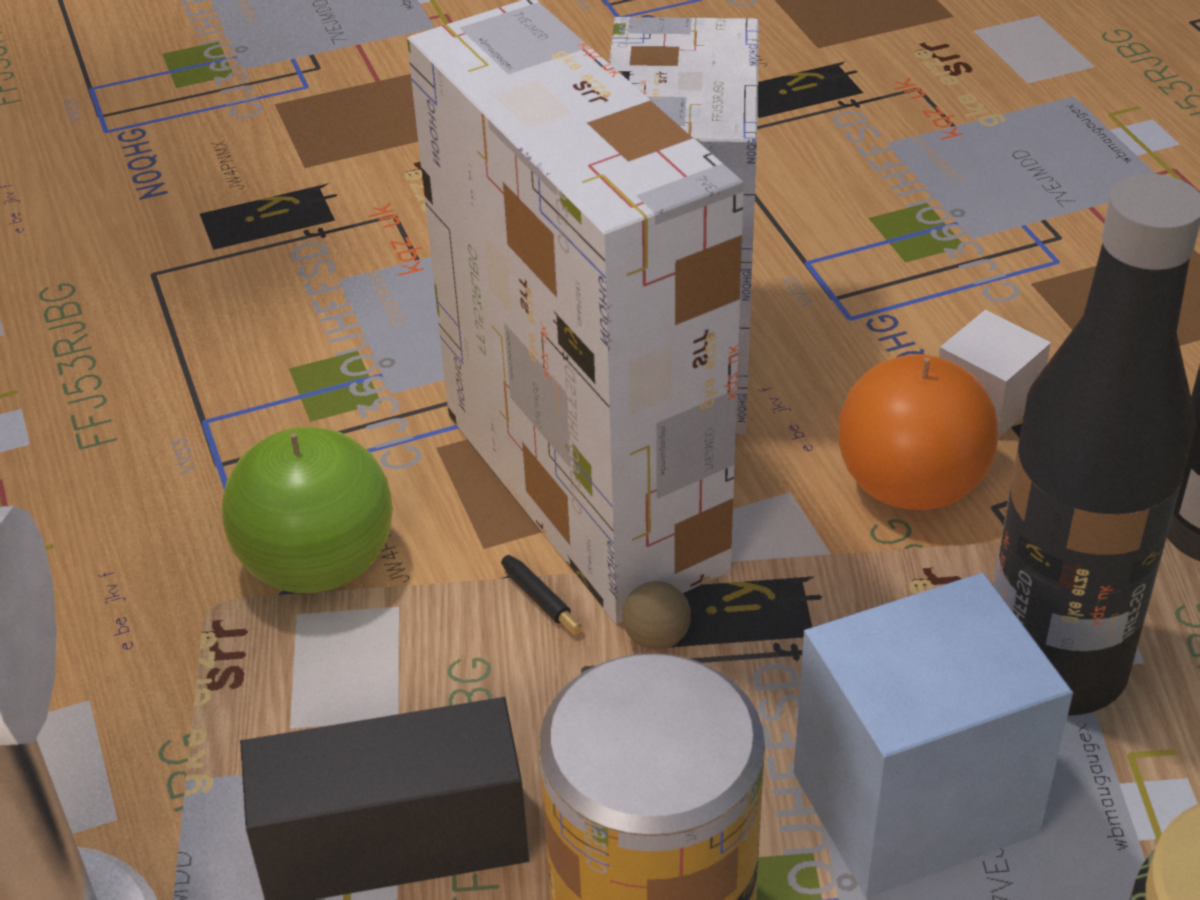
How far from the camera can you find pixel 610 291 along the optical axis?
0.661 metres

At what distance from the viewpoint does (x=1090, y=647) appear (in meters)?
0.714

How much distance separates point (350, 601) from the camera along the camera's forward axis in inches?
31.41

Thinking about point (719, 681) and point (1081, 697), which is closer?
point (719, 681)

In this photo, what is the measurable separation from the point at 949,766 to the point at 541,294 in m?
0.235

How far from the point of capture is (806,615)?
0.785 m

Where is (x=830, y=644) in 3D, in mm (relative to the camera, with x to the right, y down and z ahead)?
(82, 69, 661)

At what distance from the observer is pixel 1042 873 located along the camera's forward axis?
2.263ft

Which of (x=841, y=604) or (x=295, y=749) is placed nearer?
(x=295, y=749)

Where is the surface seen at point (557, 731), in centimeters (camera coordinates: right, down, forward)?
(-1.4, 9.2, 60.6)

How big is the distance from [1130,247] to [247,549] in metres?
0.374

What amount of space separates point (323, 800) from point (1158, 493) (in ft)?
1.041

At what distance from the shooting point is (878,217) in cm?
99.0

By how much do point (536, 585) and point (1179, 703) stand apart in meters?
0.268

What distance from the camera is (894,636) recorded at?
0.663m

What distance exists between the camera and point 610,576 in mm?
767

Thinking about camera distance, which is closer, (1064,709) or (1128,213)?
(1128,213)
